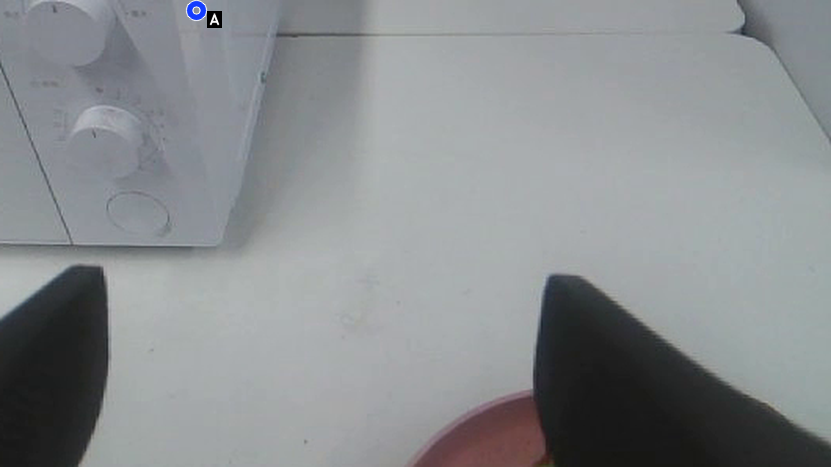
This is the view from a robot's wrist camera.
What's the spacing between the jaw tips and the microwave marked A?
30cm
